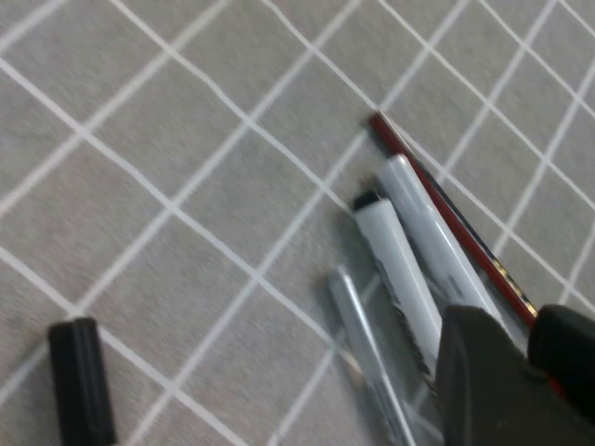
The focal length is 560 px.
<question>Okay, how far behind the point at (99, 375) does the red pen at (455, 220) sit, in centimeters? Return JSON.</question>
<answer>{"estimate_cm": 7.0}</answer>
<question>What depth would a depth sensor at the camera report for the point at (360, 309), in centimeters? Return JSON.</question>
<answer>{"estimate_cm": 20.9}</answer>
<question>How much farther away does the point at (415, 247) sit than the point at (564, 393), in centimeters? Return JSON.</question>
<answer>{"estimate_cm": 13.2}</answer>
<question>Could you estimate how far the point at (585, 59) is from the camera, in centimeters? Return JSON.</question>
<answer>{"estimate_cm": 29.8}</answer>
